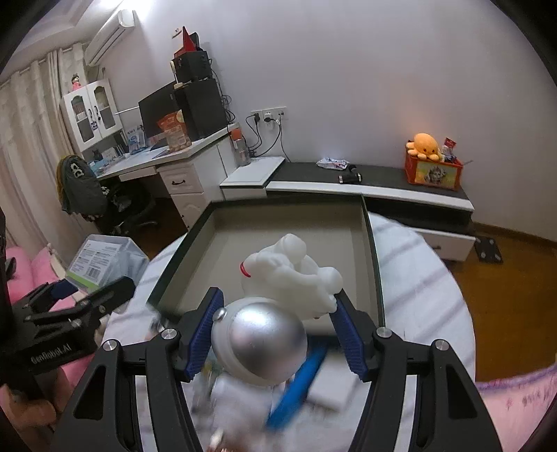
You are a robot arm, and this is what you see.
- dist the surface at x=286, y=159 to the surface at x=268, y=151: 0.14 metres.
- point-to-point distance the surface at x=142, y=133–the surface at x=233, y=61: 1.22 metres.
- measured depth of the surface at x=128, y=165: 1.30 metres.
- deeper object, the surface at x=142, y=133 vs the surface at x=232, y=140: The surface at x=142, y=133.
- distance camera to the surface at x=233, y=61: 1.01 metres.
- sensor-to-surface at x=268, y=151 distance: 1.41 metres.
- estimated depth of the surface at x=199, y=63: 0.92 metres.
